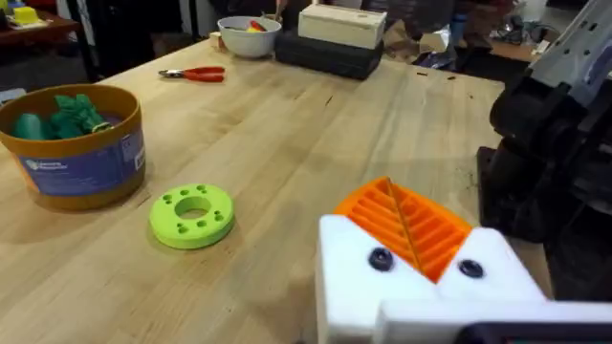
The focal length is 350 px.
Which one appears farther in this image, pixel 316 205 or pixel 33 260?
pixel 316 205

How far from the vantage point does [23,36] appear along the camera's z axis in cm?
121.2

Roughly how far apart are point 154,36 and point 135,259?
253.9 cm

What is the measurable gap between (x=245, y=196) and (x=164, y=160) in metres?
0.138

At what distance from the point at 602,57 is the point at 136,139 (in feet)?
1.619

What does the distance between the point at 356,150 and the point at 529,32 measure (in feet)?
6.002

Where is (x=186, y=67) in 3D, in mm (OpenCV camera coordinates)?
(-259, -241, 776)

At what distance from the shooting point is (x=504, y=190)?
45.3cm

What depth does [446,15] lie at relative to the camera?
5.046ft

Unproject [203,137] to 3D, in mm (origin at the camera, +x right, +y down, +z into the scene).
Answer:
(-155, -60, 540)

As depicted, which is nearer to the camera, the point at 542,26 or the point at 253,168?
the point at 253,168

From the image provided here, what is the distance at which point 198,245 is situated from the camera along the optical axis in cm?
35.5

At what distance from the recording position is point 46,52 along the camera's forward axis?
320.3 cm

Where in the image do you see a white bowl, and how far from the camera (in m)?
(250,35), 0.787 m

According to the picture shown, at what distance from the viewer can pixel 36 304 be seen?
299mm

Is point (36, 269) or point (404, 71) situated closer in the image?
point (36, 269)

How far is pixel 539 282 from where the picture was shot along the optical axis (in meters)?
0.361

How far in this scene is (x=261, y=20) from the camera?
88.9 centimetres
